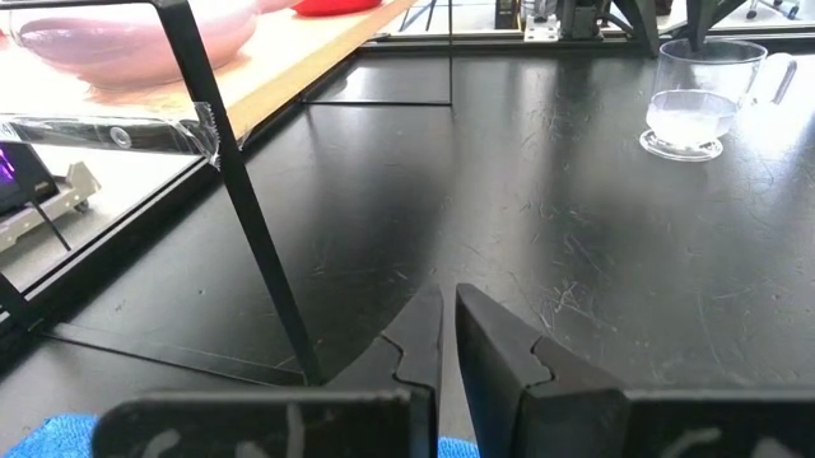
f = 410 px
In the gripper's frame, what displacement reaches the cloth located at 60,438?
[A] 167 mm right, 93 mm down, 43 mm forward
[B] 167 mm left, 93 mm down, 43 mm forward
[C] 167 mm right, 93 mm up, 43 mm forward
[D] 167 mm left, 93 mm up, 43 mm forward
B
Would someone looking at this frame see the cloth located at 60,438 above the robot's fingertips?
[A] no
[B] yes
A
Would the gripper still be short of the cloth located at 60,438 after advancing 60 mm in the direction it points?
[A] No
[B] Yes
A
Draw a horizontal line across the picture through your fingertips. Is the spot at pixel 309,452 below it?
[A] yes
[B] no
A
